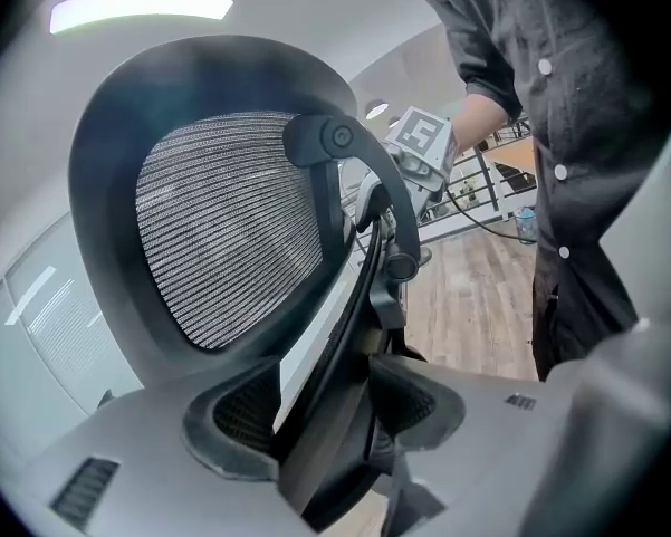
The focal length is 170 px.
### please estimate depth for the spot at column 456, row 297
1045 millimetres

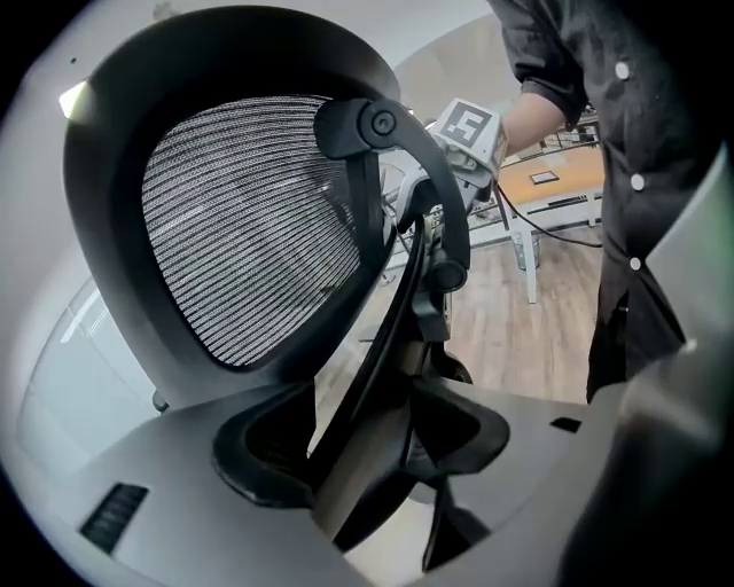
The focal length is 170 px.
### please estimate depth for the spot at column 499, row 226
1561 millimetres

